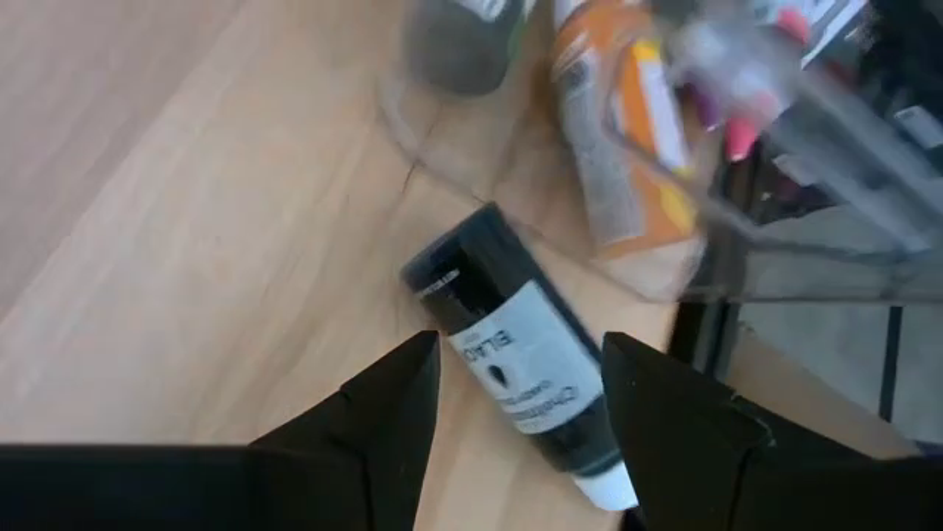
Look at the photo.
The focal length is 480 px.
Along the line the hand is pointing, how far ahead of the fingertips does the pale label at pixel (514, 354) lie? (Unit: centimeters) A rough figure will do. Format: JSON
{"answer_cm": 2}
